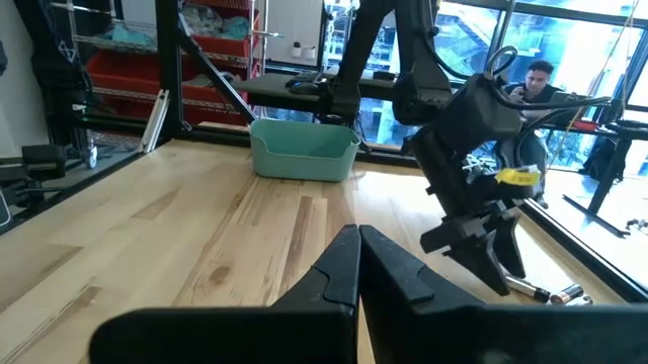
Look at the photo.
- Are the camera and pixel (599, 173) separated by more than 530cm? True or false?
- false
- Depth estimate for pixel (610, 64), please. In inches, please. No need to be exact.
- Depth: 129in.
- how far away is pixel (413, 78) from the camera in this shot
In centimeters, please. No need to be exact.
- Looks like 42cm.
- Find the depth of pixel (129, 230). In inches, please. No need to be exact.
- 16in from the camera.
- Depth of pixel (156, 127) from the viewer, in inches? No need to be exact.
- About 26in.
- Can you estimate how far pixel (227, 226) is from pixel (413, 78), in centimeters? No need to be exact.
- They're about 31cm apart.
